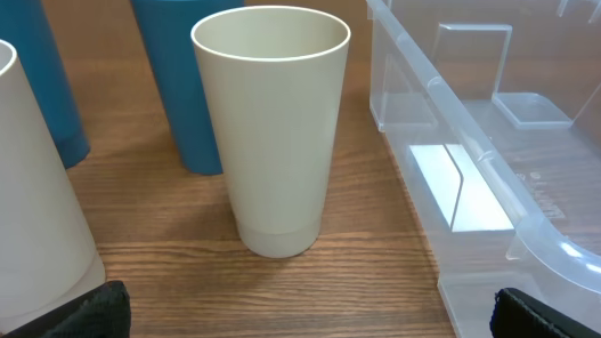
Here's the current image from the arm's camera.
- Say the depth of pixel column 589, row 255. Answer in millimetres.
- 134 mm
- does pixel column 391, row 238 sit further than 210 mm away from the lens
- yes
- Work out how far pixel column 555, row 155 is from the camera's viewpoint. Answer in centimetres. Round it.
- 39 cm
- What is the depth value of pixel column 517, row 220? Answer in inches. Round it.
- 6 in
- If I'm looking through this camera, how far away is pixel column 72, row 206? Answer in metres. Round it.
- 0.22 m
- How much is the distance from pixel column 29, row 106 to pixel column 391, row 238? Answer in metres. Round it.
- 0.26 m
